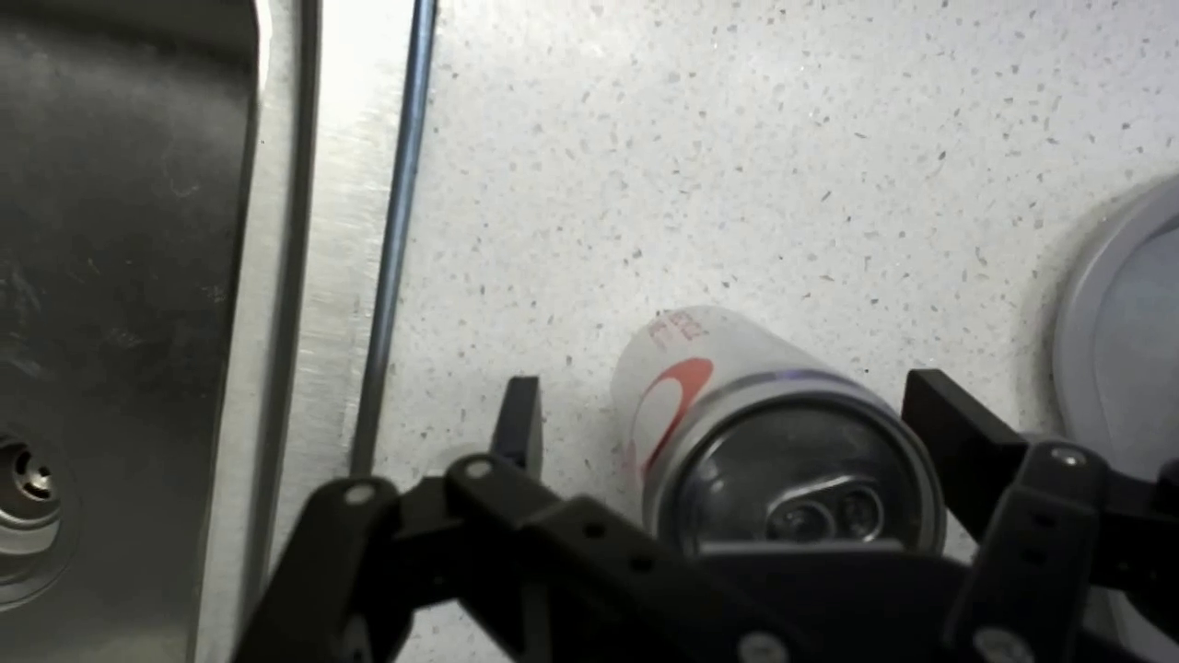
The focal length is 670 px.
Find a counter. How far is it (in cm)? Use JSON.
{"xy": [589, 184], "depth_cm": 21.5}
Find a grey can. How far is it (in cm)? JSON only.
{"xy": [775, 442], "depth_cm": 12.6}
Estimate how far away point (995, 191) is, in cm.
22.3
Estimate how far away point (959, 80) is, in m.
0.217
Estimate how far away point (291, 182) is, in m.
0.211
